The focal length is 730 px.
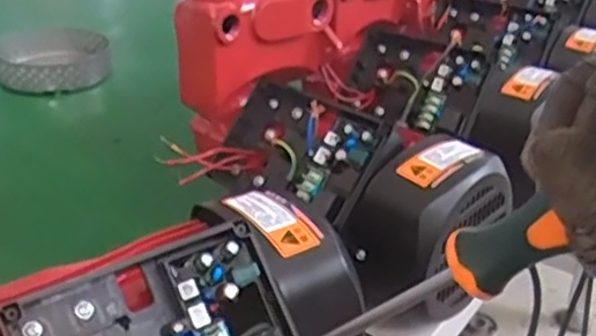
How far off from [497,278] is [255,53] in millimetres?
348

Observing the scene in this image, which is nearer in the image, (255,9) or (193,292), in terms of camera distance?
(193,292)

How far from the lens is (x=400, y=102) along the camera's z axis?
0.623 metres

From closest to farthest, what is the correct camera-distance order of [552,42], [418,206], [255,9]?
[418,206], [255,9], [552,42]

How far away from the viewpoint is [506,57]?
2.296ft

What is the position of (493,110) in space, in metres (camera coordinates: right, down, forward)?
(0.160, -0.047, 0.591)

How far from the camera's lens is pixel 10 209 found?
61.7 centimetres

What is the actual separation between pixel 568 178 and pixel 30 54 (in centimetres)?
86.9

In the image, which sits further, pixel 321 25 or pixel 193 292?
pixel 321 25

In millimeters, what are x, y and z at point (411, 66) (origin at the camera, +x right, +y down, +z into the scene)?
(102, -91, 649)

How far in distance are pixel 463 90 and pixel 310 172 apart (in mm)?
178

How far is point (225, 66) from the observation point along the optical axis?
53.2 cm

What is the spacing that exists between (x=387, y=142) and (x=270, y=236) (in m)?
0.119

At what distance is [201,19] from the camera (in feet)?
1.692

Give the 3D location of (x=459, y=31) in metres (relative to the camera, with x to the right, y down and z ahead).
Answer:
(0.167, -0.141, 0.750)

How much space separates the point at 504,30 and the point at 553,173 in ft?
1.884

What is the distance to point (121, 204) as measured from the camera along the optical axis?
0.630 m

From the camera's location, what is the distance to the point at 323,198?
479 mm

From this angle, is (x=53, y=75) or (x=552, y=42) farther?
(x=53, y=75)

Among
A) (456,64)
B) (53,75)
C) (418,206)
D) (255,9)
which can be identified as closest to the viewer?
(418,206)

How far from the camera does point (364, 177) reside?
0.471m

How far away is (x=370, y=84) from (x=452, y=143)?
17.4cm

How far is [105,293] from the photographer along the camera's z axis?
14.49 inches
